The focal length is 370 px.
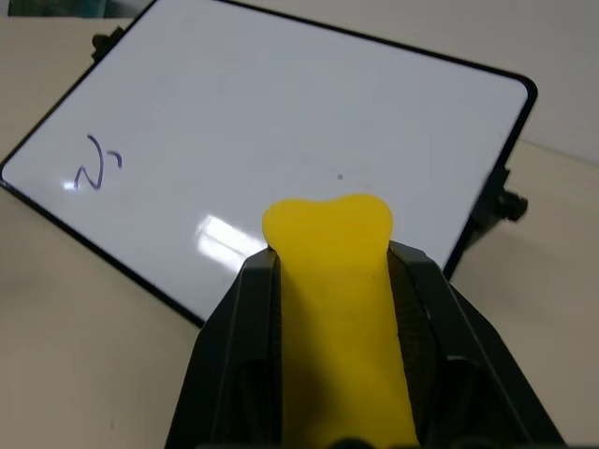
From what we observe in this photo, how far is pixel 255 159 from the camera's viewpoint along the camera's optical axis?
8.37 inches

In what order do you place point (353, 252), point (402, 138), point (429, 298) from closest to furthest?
point (429, 298)
point (353, 252)
point (402, 138)

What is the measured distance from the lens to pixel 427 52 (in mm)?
217

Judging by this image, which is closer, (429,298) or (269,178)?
(429,298)

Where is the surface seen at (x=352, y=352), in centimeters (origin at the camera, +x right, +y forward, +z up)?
(1.3, 8.6, -3.0)

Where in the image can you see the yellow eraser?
[339, 310]

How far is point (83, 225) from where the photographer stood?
21.6 centimetres

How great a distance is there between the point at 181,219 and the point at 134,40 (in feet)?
0.501

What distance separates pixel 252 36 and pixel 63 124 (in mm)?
142

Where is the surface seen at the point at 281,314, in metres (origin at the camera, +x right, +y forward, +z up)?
(-0.003, 0.084, -0.021)

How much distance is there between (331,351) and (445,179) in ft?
0.442

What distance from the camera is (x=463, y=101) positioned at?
20.1cm

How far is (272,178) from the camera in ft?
0.678

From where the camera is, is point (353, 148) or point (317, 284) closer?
point (317, 284)

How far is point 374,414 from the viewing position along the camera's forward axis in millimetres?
80

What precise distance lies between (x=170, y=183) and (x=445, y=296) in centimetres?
18.2

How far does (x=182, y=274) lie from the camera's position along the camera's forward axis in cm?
19.6

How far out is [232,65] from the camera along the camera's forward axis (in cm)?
24.0
